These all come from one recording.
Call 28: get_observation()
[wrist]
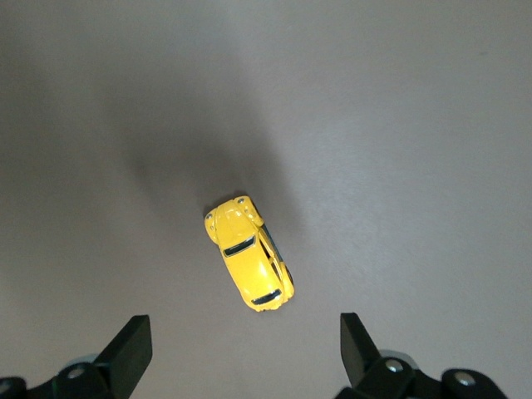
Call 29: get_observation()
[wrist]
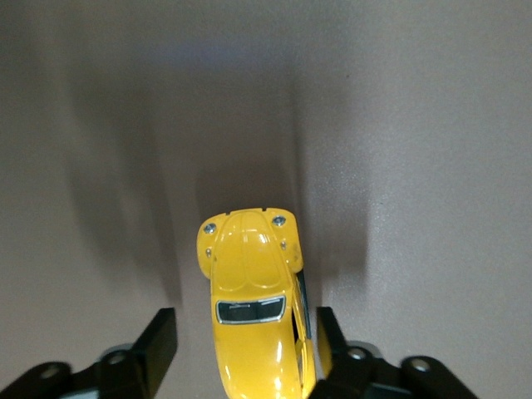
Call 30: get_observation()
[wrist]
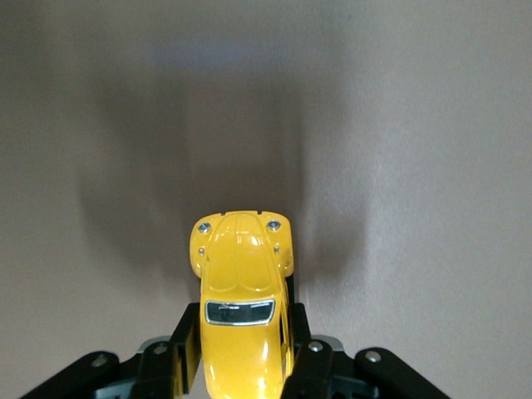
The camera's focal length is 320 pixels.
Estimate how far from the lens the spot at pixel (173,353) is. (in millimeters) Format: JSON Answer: {"answer_mm": 112}
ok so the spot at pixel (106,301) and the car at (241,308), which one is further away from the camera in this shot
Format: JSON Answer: {"answer": "spot at pixel (106,301)"}
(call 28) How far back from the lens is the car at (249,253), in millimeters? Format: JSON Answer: {"answer_mm": 260}
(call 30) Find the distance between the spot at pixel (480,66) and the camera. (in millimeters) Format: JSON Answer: {"answer_mm": 135}
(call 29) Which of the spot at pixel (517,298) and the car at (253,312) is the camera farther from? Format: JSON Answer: {"answer": "spot at pixel (517,298)"}
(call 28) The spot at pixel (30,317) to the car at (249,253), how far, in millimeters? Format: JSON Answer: {"answer_mm": 240}
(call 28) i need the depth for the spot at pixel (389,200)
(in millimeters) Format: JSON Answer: {"answer_mm": 285}
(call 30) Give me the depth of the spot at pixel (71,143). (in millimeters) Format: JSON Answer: {"answer_mm": 154}
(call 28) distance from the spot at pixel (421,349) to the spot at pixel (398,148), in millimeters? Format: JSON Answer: {"answer_mm": 190}
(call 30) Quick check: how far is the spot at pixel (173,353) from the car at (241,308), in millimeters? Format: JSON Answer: {"answer_mm": 29}
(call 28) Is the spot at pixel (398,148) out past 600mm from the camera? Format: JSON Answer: {"answer": false}
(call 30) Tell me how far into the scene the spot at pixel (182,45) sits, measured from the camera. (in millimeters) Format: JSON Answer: {"answer_mm": 142}
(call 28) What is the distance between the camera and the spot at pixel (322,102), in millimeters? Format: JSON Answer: {"answer_mm": 278}
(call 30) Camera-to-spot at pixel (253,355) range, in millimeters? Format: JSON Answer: {"answer_mm": 126}
